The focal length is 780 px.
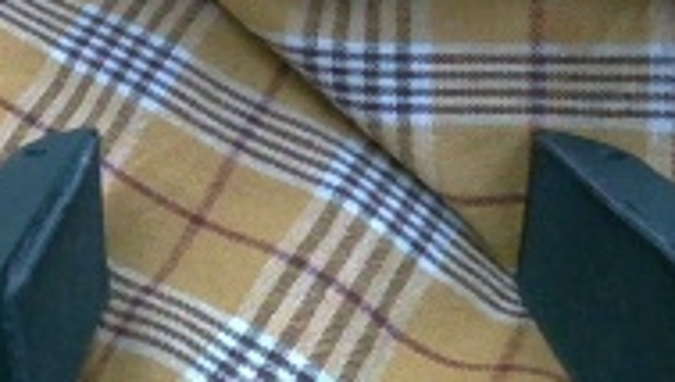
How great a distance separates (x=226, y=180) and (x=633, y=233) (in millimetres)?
58

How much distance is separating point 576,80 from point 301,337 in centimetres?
5.3

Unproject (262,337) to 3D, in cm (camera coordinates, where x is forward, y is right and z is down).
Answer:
(12.2, -1.2, 2.3)

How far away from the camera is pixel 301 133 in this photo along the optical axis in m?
0.118

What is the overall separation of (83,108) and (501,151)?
0.233ft

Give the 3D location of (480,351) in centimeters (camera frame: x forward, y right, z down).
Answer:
(9.9, 1.7, 1.9)

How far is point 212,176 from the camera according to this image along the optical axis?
0.384 feet

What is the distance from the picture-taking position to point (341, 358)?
101 millimetres

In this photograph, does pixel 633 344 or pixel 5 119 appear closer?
pixel 633 344

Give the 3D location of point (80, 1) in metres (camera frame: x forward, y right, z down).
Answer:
(0.141, -0.049, -0.036)

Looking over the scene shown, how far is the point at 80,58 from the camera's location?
13.8 cm

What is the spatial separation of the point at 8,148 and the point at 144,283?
0.037 m

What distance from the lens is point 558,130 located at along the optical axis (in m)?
0.100

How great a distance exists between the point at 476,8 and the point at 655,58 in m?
0.024

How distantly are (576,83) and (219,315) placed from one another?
6.2cm

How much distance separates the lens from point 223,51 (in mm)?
127

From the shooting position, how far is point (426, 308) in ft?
0.334

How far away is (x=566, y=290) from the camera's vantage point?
0.093 metres

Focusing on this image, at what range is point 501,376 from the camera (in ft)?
0.317

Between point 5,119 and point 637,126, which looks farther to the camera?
point 5,119
